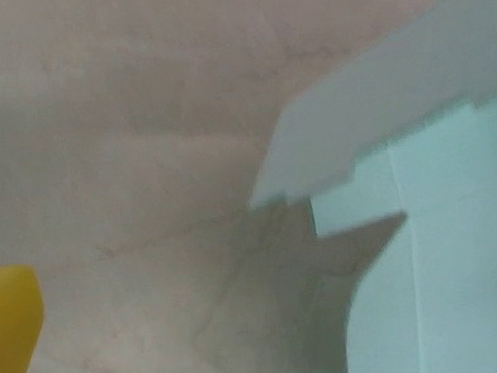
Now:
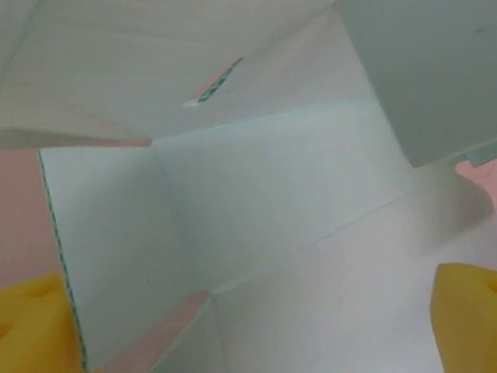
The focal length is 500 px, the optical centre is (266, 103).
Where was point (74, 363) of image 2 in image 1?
on the gripper
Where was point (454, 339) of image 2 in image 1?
on the gripper
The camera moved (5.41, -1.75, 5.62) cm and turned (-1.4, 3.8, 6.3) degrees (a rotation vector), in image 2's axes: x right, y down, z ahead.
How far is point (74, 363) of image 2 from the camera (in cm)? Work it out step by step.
Same point in image 1: it moves with the camera, so can't triangulate
Estimated depth ≈ 7.8 cm
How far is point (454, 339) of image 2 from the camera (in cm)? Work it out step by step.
Same point in image 1: it moves with the camera, so can't triangulate
Estimated depth ≈ 8.4 cm
